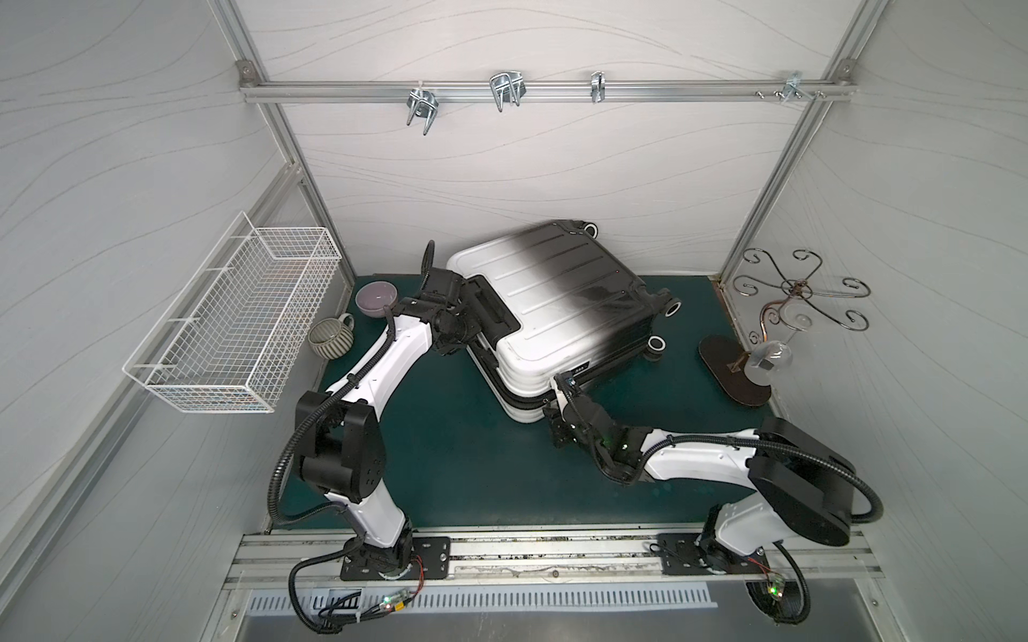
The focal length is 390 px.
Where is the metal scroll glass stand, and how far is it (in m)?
(720, 357), 1.067 m
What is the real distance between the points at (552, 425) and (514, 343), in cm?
17.7
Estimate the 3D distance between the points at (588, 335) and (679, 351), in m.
0.354
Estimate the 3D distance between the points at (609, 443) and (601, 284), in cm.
38.4
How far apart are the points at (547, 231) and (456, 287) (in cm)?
39.5
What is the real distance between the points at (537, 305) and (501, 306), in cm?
7.7
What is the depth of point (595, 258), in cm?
96.3
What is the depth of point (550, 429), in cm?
77.0
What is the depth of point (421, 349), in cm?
59.9
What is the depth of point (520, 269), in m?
0.930
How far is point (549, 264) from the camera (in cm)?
94.7
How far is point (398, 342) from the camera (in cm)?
56.4
